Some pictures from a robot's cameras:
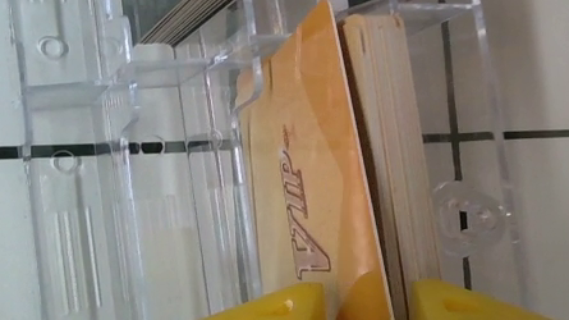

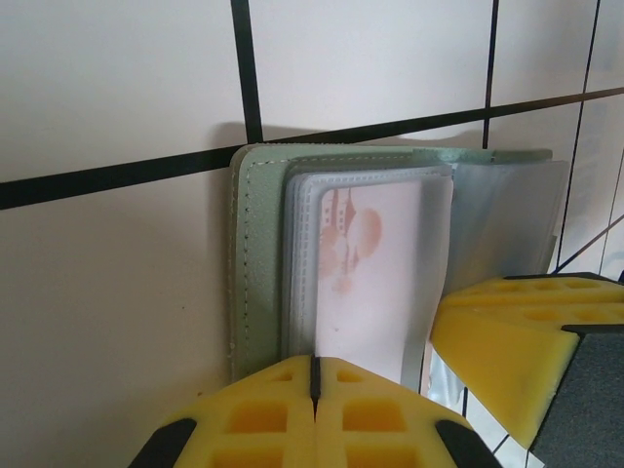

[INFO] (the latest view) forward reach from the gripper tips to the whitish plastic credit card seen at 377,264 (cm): 1.7
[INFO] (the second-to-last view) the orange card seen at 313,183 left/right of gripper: left
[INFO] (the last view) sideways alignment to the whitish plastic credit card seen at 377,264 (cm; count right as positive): 1.6
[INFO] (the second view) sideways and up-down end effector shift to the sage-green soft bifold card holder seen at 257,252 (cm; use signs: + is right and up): (-1.3, 3.2)
